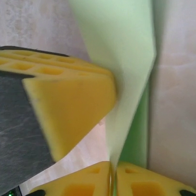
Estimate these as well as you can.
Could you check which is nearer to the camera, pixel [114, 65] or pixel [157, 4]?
Pixel [157, 4]

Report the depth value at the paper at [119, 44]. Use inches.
3.6 in

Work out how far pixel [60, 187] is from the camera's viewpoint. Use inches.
2.6 in

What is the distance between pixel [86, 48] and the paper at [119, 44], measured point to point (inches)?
1.4 in

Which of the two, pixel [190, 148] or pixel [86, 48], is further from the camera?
Pixel [86, 48]

